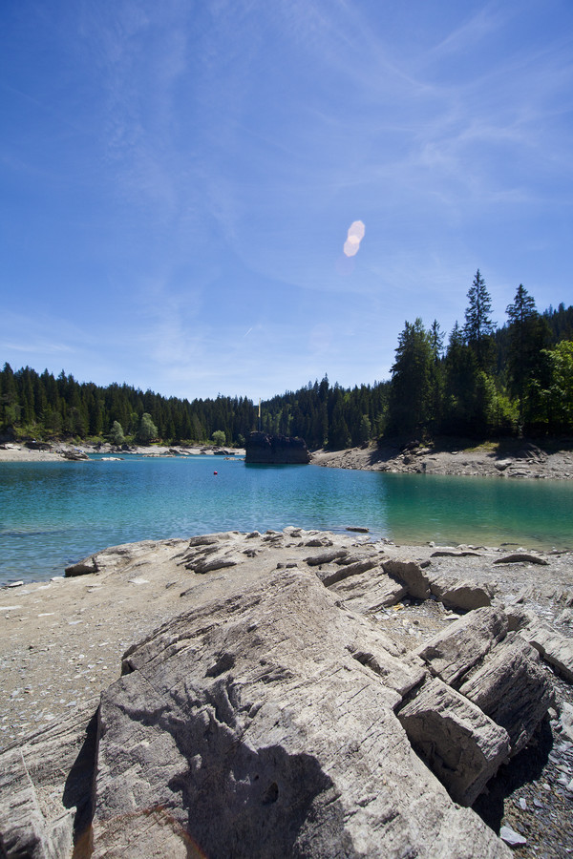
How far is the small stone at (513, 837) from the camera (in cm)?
406.2
